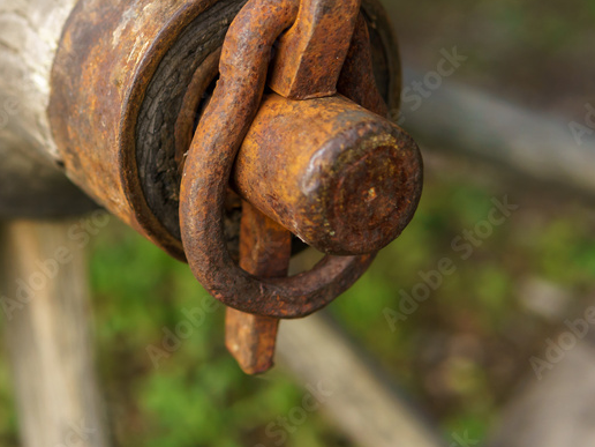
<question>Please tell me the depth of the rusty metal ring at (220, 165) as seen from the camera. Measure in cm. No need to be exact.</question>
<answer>47 centimetres</answer>
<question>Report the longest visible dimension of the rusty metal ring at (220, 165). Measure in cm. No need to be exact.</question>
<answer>9 centimetres</answer>
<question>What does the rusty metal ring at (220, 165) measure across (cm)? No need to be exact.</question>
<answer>6 centimetres</answer>
